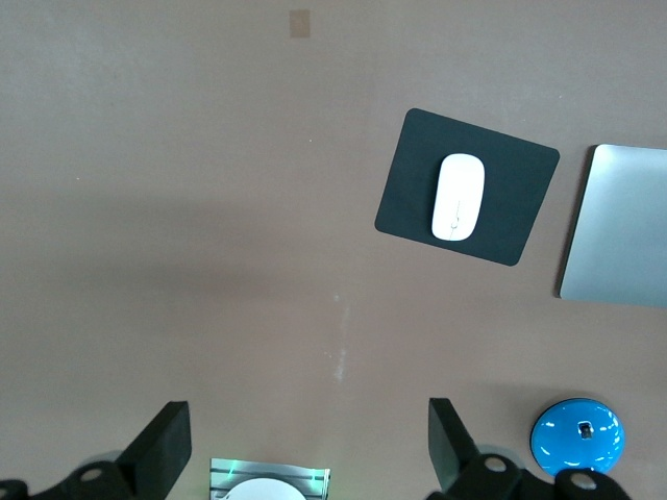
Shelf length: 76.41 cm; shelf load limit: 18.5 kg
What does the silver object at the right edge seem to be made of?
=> Smooth metal
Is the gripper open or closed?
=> The gripper is open.
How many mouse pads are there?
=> There is one mouse pad.
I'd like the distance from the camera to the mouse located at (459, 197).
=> It's 512 mm away.
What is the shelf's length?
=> The shelf is 76.41 cm long.
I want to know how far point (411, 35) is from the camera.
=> It's roughly 482 mm from the lens.
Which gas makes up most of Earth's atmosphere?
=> Nitrogen
